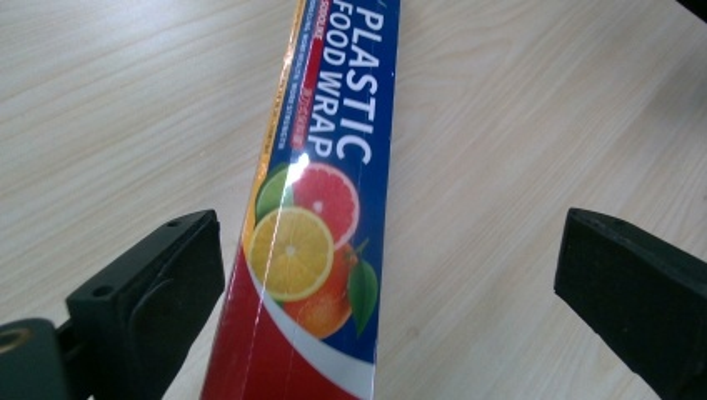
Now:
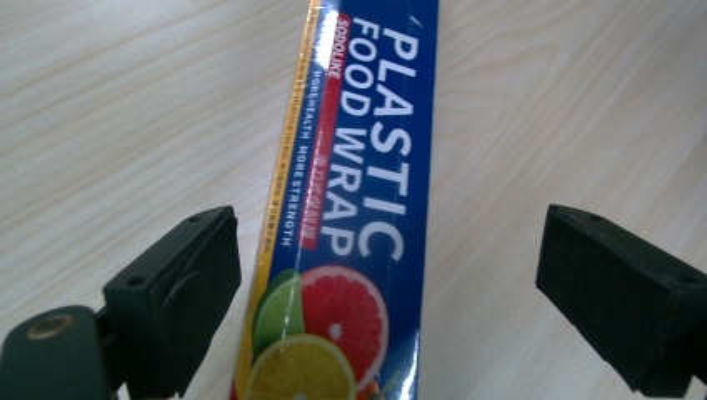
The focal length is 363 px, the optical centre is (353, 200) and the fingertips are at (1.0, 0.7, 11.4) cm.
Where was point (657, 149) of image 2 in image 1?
[603, 119]
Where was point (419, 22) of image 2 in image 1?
[384, 4]
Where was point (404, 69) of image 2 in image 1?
[372, 35]
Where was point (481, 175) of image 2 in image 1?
[447, 138]
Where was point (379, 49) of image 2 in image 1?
[352, 21]
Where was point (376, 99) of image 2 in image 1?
[350, 54]
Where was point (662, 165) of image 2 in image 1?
[608, 132]
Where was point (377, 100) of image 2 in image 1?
[351, 55]
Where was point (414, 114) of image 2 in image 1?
[380, 66]
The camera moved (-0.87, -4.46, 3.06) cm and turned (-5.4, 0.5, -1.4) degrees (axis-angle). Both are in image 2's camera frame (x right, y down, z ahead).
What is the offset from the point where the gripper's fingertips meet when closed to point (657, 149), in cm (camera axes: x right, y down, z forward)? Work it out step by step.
In image 1: (603, 119)
Lens distortion: small
Corrected for the turn = (603, 119) rotated by (5.4, -0.5, 1.4) degrees = (607, 89)
Disparity in y = 89 - 149 = -60 px
Pixels from centre = 89 - 200 = -111 px
Depth = (focal length * move down - pixels from centre * move ahead) / disparity = (363 * (-4.46) - (-111) * 3.06) / (-60) = (-1618.98 - (-339.66)) / (-60) = -1279.32 / (-60) = 21.3 cm
Right of the camera ≈ 18.0 cm
Down from the camera ≈ -3.0 cm
From the fingertips = (right, down, depth) - fingertips = (18.0, -3.0, 21.3) - (1.0, 0.7, 11.4) = (17.0, -3.7, 9.9) cm
Between the fingers? no
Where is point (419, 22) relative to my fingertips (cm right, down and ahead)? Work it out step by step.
In image 1: (384, 4)
Lens distortion: small
Corrected for the turn = (384, 4) rotated by (5.4, -0.5, 1.4) degrees = (388, -42)
Disparity in y = -42 - 22 = -64 px
Pixels from centre = -42 - 200 = -242 px
Depth = (focal length * move down - pixels from centre * move ahead) / disparity = (363 * (-4.46) - (-242) * 3.06) / (-64) = (-1618.98 - (-740.52)) / (-64) = -878.46 / (-64) = 13.7 cm
Right of the camera = (x - centre x) * depth / focal length = (419 - 353) * 13.7 / 363 = 2.5 cm
Down from the camera = (y - centre y) * depth / focal length = (22 - 200) * 13.7 / 363 = -6.7 cm
From the fingertips = (right, down, depth) - fingertips = (2.5, -6.7, 13.7) - (1.0, 0.7, 11.4) = (1.5, -7.4, 2.3) cm
Between the fingers? no
